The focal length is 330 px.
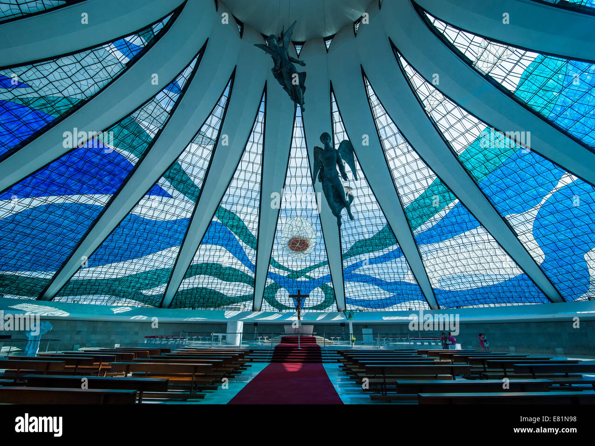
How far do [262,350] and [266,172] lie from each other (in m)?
15.2

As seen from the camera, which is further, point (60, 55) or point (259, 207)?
point (259, 207)

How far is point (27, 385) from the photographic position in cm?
626

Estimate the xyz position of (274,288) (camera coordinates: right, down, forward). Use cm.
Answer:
(-271, 770, 3936)

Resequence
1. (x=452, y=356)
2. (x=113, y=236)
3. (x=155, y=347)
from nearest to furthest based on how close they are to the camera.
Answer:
(x=452, y=356) < (x=155, y=347) < (x=113, y=236)

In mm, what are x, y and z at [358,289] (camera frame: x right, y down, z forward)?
(6999, 7649, 38319)

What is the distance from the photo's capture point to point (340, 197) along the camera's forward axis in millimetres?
19278

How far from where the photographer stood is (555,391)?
780cm

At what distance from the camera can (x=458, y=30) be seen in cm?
2014

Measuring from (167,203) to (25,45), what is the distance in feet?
47.0

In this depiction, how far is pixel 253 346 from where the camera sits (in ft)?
78.7

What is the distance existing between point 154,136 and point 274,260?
58.0 feet

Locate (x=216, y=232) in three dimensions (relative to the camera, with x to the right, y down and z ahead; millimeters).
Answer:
(-7890, 914, 32741)

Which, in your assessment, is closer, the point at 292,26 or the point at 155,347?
the point at 292,26

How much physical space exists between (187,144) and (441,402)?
25.0 metres

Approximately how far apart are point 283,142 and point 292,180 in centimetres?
395

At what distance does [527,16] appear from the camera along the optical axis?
1734 cm

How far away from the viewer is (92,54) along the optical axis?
61.0 feet

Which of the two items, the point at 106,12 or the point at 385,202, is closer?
the point at 106,12

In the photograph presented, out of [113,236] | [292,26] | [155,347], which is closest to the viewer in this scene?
[292,26]

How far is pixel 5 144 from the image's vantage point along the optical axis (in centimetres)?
1857

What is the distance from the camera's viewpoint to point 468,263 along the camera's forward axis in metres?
31.5

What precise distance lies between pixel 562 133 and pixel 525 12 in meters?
7.38
